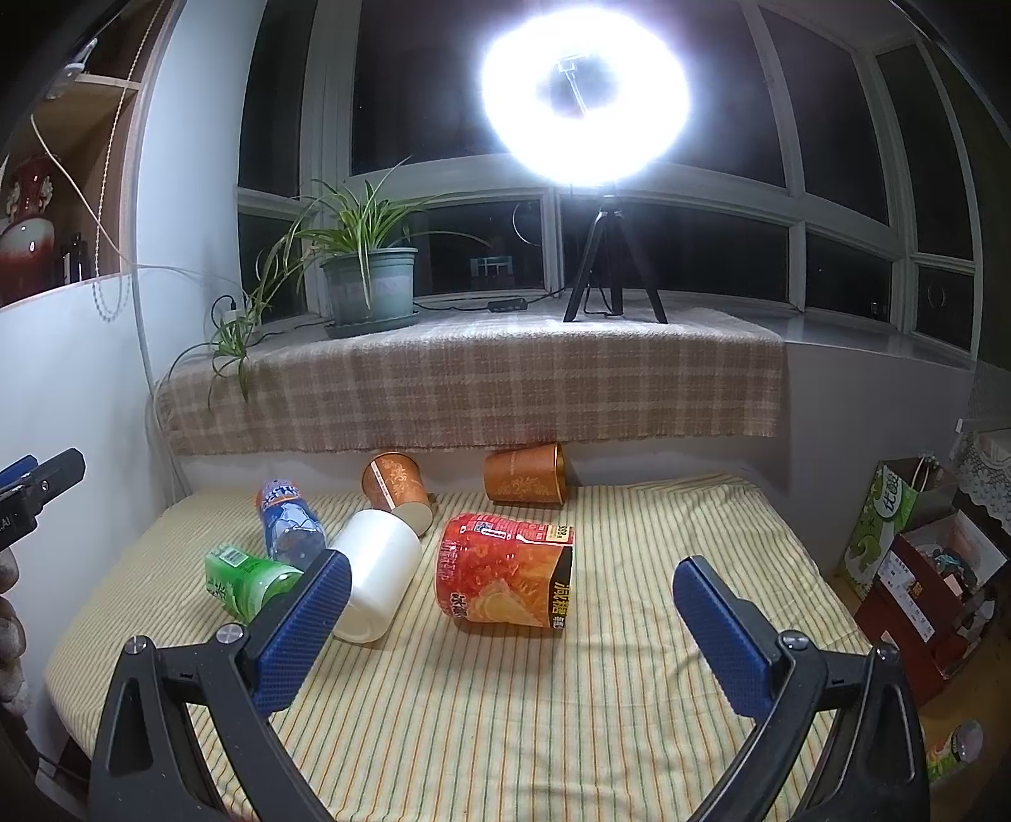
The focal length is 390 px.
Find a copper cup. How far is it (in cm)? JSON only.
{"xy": [528, 475], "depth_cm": 41.6}
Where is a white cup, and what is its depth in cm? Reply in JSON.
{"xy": [380, 546], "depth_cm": 29.0}
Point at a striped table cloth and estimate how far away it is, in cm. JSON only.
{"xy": [605, 717], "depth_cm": 19.8}
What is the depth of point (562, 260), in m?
1.02
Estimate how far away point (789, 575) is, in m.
0.28
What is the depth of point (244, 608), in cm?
23.2
